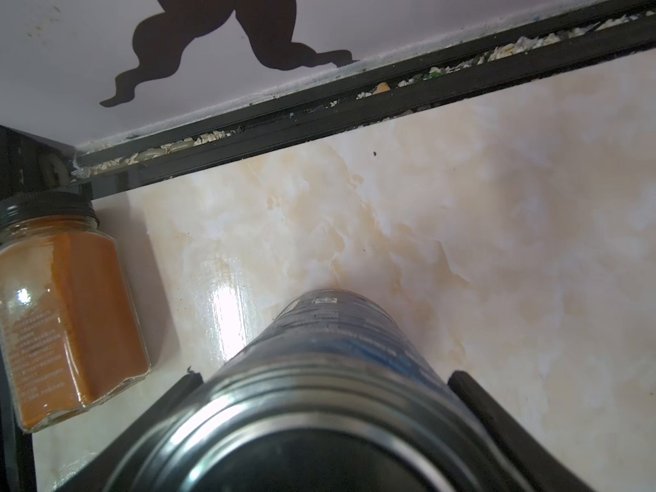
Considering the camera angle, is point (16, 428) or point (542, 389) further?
point (16, 428)

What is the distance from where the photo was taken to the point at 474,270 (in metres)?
0.156

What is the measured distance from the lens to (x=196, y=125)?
0.715ft

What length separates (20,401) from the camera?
12.7 centimetres

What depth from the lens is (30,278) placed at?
12.6 cm

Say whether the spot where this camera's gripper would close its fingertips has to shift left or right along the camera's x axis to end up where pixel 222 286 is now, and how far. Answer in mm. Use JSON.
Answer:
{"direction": "left", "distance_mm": 60}

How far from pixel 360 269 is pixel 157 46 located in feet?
0.570

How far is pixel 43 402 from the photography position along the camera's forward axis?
12.6 centimetres

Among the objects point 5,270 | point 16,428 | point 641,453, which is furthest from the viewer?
point 16,428

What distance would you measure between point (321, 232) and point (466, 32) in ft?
0.608

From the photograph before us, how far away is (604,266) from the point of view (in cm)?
15.2

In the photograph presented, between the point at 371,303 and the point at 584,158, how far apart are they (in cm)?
13.9

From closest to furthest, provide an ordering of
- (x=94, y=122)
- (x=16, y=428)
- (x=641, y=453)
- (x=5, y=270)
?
(x=5, y=270) → (x=641, y=453) → (x=16, y=428) → (x=94, y=122)

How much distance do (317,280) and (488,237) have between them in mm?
98

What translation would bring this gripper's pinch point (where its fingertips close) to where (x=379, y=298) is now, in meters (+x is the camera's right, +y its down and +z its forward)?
(0.033, -0.019, 0.062)

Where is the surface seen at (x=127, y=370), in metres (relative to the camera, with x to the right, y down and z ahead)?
(-0.108, 0.062, 0.148)

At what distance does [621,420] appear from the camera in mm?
149

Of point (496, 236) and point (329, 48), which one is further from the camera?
point (329, 48)

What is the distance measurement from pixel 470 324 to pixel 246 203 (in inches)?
5.63

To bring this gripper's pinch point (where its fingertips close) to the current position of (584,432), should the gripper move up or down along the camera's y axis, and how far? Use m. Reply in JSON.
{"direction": "down", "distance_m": 0.043}

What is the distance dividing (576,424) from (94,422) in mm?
272

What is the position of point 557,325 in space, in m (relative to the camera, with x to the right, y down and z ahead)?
(0.122, 0.039, 0.152)

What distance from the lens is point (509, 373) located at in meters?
0.153

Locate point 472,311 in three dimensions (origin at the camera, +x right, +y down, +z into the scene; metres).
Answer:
(0.079, 0.033, 0.155)

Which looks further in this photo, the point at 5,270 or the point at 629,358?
the point at 629,358

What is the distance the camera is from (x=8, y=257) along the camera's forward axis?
0.417 ft

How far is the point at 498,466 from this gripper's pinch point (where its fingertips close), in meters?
0.053
